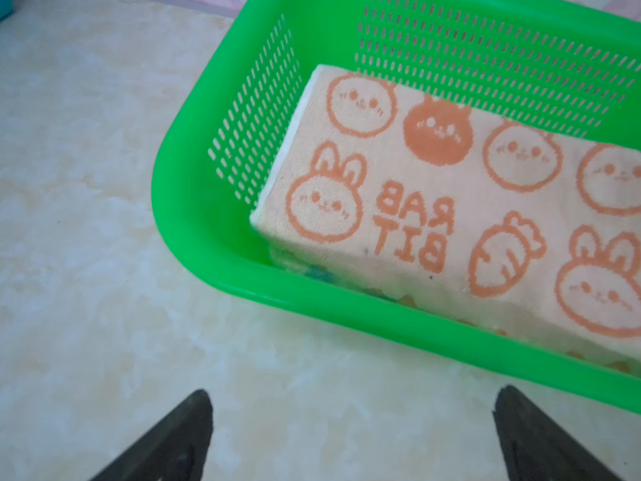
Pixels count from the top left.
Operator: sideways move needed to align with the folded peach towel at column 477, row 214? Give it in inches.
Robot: right: 3.4
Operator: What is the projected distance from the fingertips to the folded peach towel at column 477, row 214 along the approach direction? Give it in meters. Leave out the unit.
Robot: 0.117
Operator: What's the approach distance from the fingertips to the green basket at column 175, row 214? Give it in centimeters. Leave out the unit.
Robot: 7.2
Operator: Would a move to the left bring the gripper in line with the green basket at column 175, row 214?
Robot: Yep.
